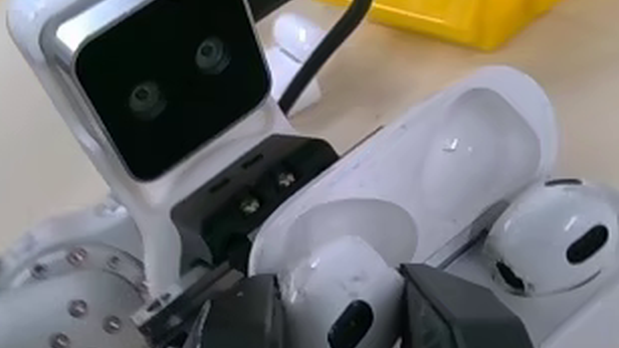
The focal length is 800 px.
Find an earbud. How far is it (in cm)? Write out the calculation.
Position in the image: (549, 244)
Endpoints: (486, 257), (616, 220)
Span in the image = sqrt((616 - 486)^2 + (257 - 220)^2) = 135 px
Physical span ≈ 1.9 cm
Depth = focal length * physical span / span in the image = 800 * 1.9 / 135 = 11.3 cm
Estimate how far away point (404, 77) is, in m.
0.392
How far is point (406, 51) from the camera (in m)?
0.408
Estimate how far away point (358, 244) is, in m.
0.109
